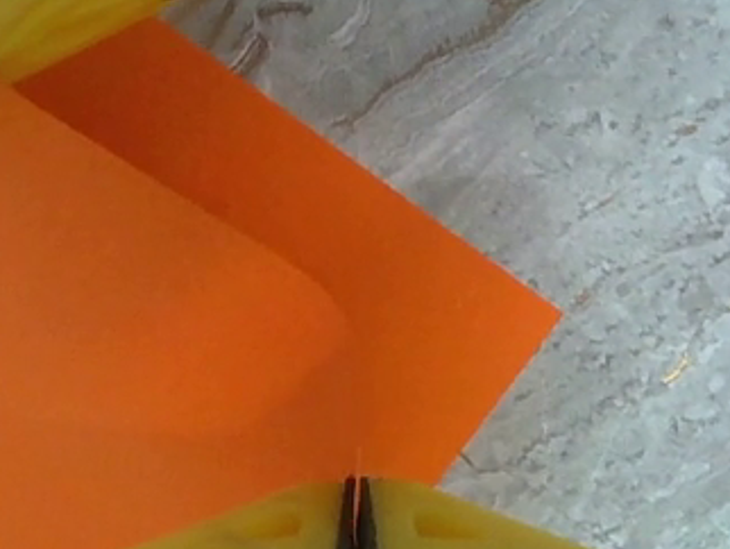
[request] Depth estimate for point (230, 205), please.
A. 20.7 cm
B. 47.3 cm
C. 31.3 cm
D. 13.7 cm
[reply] D
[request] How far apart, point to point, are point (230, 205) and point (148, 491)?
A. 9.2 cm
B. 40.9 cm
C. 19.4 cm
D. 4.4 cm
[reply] D
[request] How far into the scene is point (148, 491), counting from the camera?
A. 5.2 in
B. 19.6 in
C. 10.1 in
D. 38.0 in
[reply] A
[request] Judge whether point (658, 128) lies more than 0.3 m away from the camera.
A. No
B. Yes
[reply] A
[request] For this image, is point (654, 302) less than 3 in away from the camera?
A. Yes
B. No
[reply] B
